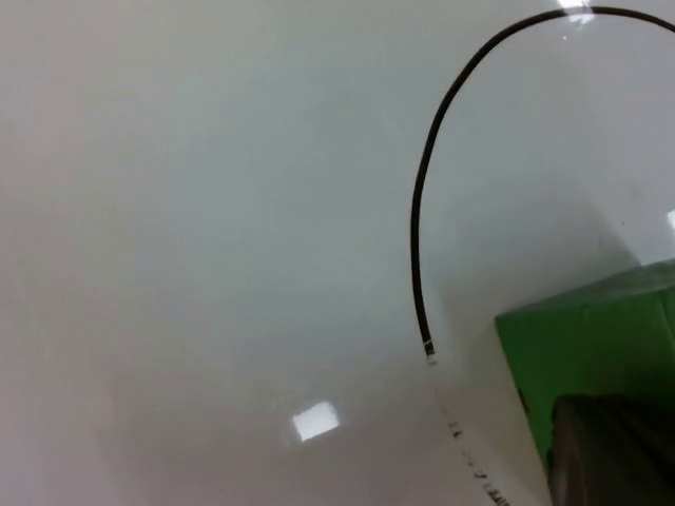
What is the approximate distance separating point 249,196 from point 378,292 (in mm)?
36

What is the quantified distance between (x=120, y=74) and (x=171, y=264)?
0.141 feet

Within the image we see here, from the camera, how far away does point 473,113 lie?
16.5 cm

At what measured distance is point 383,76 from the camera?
160mm

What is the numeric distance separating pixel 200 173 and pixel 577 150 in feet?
0.324

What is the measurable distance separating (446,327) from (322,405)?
0.114 feet

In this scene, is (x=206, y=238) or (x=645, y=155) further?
(x=645, y=155)

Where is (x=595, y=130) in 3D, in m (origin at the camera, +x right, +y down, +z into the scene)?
(0.068, -0.036, 0.176)

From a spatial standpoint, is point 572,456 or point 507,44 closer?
point 572,456

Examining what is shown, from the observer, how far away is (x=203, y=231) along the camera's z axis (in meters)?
0.139

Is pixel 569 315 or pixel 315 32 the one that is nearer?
pixel 569 315

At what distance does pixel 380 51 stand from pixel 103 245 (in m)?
0.081

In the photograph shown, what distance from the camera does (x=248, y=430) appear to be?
0.440 feet

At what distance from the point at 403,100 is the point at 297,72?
0.027 m

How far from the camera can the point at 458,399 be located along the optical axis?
0.487ft

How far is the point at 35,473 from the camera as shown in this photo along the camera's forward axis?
12.1 cm

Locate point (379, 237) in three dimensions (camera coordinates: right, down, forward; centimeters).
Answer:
(0.9, -0.6, 15.1)

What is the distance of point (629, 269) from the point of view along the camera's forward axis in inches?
6.66

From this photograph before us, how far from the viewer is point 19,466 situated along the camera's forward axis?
12.1 centimetres

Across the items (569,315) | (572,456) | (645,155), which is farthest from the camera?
(645,155)

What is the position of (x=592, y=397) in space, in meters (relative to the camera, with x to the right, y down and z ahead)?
(0.044, 0.024, 0.115)

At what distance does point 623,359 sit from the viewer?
11.4 centimetres

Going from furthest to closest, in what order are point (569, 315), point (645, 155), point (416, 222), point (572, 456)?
point (645, 155), point (416, 222), point (569, 315), point (572, 456)
